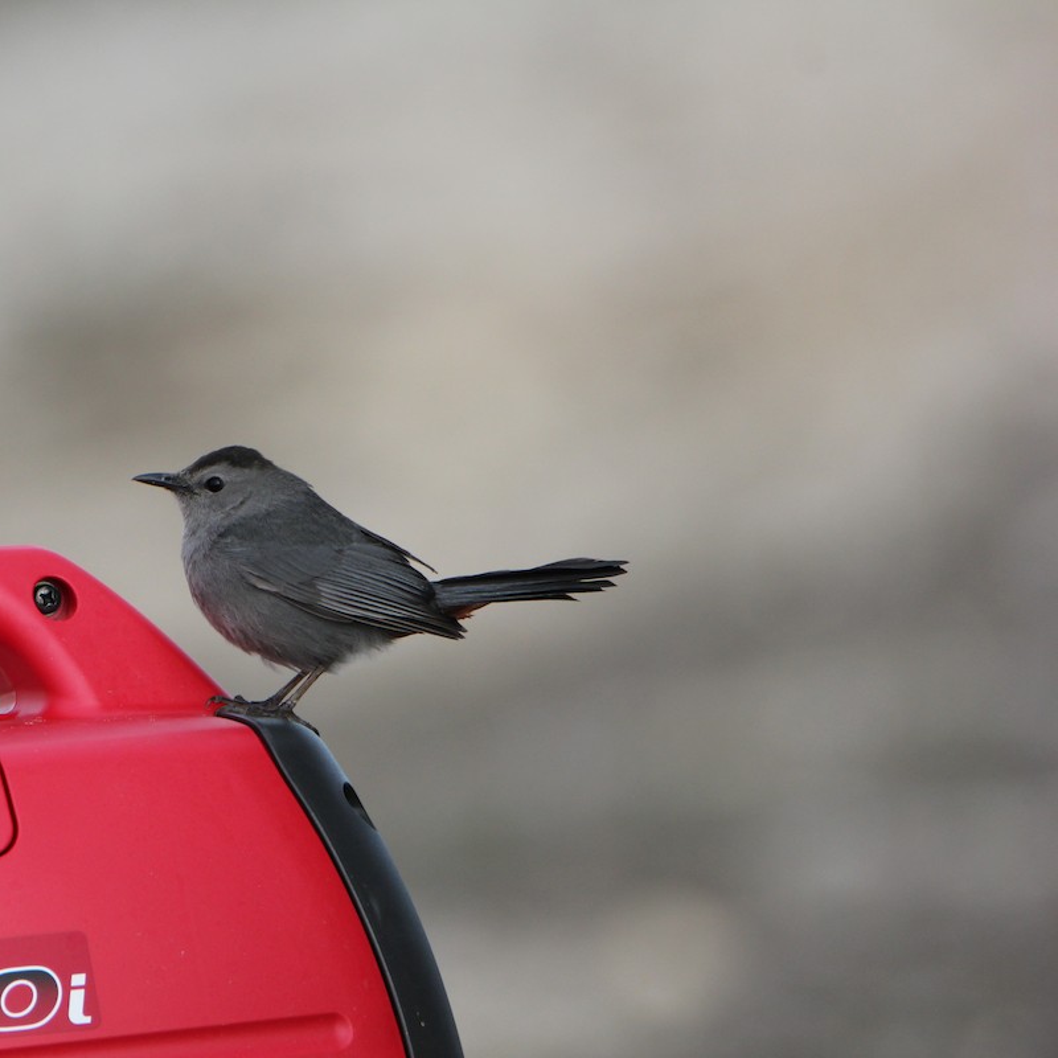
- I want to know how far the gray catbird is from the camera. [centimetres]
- Roughly 119 cm.
